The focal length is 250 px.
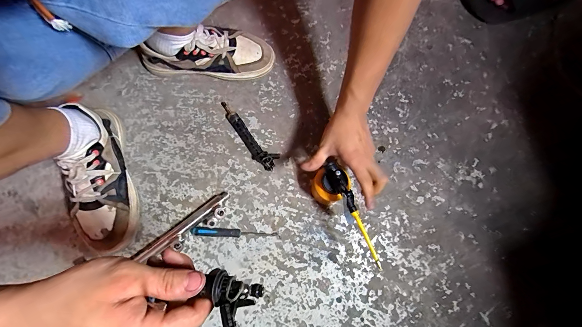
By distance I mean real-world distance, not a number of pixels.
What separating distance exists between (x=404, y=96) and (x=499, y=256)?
0.364 m

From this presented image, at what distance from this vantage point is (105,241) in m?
0.423

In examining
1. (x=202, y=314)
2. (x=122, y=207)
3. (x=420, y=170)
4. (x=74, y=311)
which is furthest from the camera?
(x=420, y=170)

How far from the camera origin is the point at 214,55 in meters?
0.478

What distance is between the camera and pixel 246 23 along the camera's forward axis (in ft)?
1.894

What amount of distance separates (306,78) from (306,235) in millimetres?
330

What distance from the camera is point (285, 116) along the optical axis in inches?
20.90

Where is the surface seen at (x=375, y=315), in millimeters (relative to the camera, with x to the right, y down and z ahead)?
(150, 271, 447)

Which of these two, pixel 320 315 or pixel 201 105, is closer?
pixel 320 315

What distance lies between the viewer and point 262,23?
0.578 m

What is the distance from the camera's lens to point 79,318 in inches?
6.50

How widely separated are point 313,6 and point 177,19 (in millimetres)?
438

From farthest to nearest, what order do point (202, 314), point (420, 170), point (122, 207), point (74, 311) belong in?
point (420, 170), point (122, 207), point (202, 314), point (74, 311)

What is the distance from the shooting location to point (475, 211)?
49.5cm

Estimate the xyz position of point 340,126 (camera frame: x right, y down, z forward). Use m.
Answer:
(0.077, -0.057, 0.389)

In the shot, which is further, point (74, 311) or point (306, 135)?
point (306, 135)

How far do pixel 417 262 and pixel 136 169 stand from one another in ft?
1.875

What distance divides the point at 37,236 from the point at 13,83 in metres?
0.417

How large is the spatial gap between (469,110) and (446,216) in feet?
0.782

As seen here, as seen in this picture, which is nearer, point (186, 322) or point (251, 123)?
point (186, 322)

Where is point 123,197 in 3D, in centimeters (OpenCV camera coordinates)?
(-29.9, 6.0, 44.8)

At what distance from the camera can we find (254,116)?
0.526 meters

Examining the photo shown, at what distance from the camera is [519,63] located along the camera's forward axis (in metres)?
0.589
